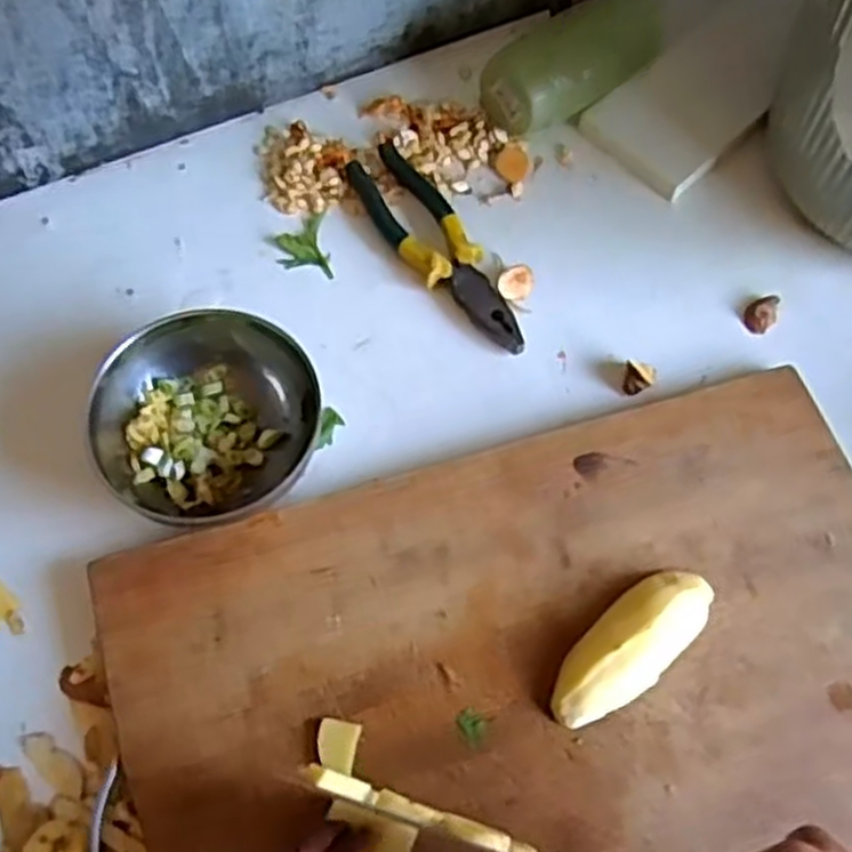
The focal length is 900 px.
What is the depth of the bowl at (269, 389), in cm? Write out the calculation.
Opposite edges: (87, 416), (319, 416)
Actual size parallel to the image plane ≈ 15.1 cm
Apparent size = 319 − 87 = 232 px
Distance = focal length × actual size / apparent size = 900 × 15.1 / 232 = 58.6 cm
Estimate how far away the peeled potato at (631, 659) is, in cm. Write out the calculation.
Opposite edges: (697, 574), (560, 724)
Actual size parallel to the image plane ≈ 12.0 cm
Apparent size = √((697 − 560)² + (724 − 574)²) = 203 px
Distance = focal length × actual size / apparent size = 900 × 12.0 / 203 = 53.2 cm
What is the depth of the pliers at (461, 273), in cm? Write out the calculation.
Opposite edges: (379, 153), (525, 344)
Actual size parallel to the image plane ≈ 17.8 cm
Apparent size = √((525 − 379)² + (344 − 153)²) = 240 px
Distance = focal length × actual size / apparent size = 900 × 17.8 / 240 = 66.8 cm
